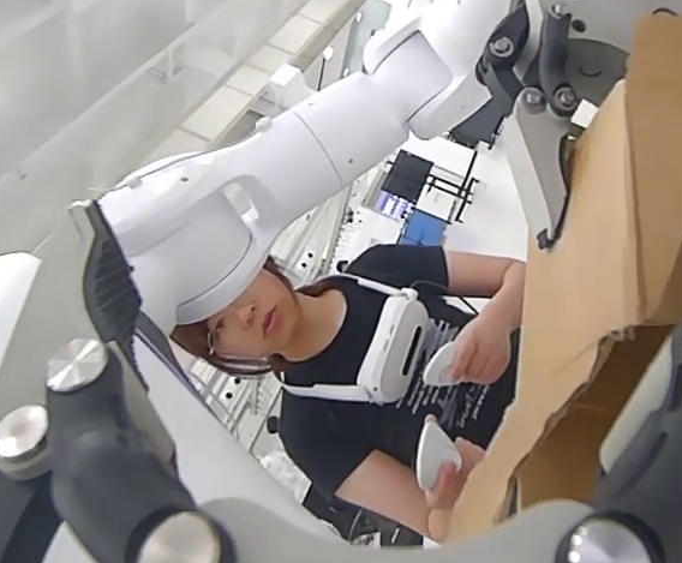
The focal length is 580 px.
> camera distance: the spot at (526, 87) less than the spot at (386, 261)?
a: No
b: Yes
b: Yes
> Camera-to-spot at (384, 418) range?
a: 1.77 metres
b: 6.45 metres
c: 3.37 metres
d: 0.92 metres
d: 0.92 metres
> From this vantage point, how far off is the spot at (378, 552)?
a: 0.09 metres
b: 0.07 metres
b: 0.07 metres
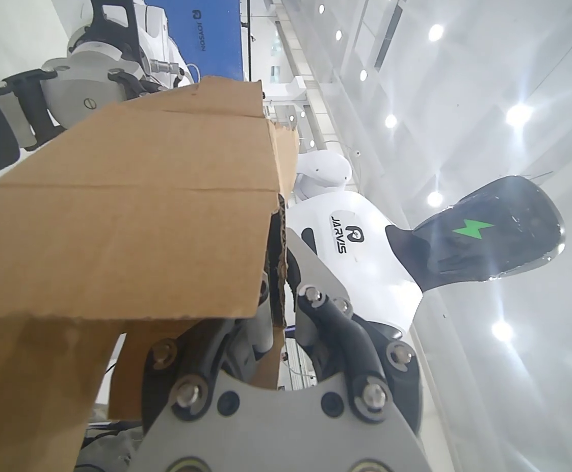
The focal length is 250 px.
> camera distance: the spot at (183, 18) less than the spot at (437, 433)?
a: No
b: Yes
b: Yes
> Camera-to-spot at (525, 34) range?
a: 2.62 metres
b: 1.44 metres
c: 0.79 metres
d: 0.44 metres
a: 2.62 metres
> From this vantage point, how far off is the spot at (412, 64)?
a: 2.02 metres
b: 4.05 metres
b: 4.05 metres
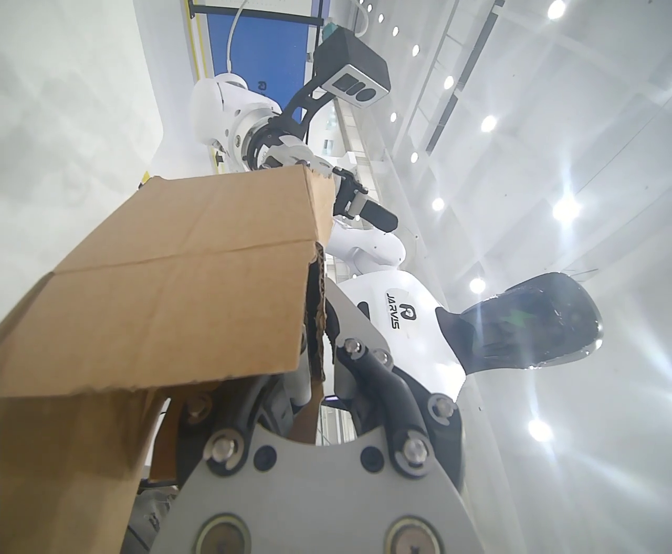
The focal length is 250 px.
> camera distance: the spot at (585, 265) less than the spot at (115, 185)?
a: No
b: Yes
a: No
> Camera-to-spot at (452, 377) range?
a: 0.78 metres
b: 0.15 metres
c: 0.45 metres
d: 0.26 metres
c: 0.45 metres
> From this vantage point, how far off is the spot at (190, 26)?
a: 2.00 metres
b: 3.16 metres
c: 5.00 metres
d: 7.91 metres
a: 2.00 metres
